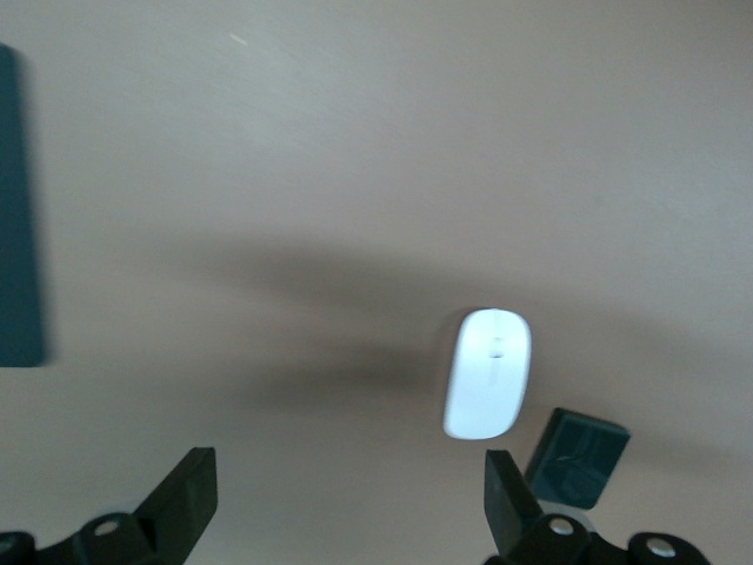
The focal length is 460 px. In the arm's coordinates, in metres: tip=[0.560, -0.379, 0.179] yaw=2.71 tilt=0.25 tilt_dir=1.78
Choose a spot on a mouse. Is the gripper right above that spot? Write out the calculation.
Mouse: at (488, 372)
Where the gripper would land: (328, 302)
Error right in the picture ~ 0.119 m
Error up in the picture ~ -0.058 m
Picture right, in the arm's axes = (cos(yaw), sin(yaw)) = (cos(2.71), sin(2.71)) = (-0.908, 0.418)
Picture up, in the arm's axes = (-sin(yaw), cos(yaw)) = (-0.418, -0.908)
Move = error right * picture right + error up * picture up = 0.119 * (-0.908, 0.418) + (-0.058) * (-0.418, -0.908) = (-0.084, 0.102) m
New position = tip + move = (0.560, -0.379) + (-0.084, 0.102) = (0.476, -0.277) m
Distance to move = sqrt((-0.084)**2 + 0.102**2) = 0.132 m
Lined up (within 0.02 m)? 0.132 >= 0.02, so no
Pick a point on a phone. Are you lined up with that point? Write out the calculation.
Phone: at (577, 457)
Where the gripper would land: (328, 302)
Error right in the picture ~ 0.209 m
Error up in the picture ~ -0.153 m
Picture right, in the arm's axes = (cos(yaw), sin(yaw)) = (cos(2.71), sin(2.71)) = (-0.908, 0.418)
Picture up, in the arm's axes = (-sin(yaw), cos(yaw)) = (-0.418, -0.908)
Move = error right * picture right + error up * picture up = 0.209 * (-0.908, 0.418) + (-0.153) * (-0.418, -0.908) = (-0.126, 0.226) m
New position = tip + move = (0.560, -0.379) + (-0.126, 0.226) = (0.434, -0.153) m
Distance to move = sqrt((-0.126)**2 + 0.226**2) = 0.259 m
Lined up (within 0.02 m)? 0.259 >= 0.02, so no
